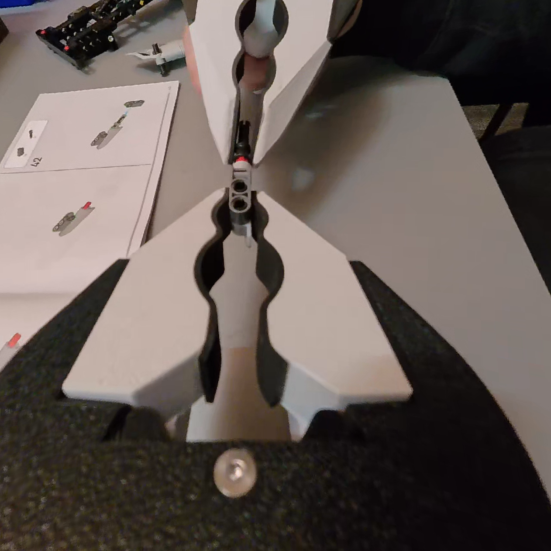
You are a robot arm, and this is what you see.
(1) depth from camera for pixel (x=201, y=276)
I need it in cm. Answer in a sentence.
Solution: The depth of pixel (x=201, y=276) is 9.4 cm.
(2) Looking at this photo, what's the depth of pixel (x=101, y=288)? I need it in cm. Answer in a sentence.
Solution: Pixel (x=101, y=288) appears at a camera distance of 8.4 cm.
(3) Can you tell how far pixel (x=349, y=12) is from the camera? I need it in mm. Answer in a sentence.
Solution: The z-distance from the camera to pixel (x=349, y=12) is 148 mm.
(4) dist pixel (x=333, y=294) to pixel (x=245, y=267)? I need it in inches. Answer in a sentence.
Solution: The distance from pixel (x=333, y=294) to pixel (x=245, y=267) is 4.3 in.
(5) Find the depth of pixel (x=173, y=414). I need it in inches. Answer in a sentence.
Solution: In camera coordinates, pixel (x=173, y=414) has a depth of 2.9 in.
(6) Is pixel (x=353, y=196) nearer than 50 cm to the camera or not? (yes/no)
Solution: Yes.
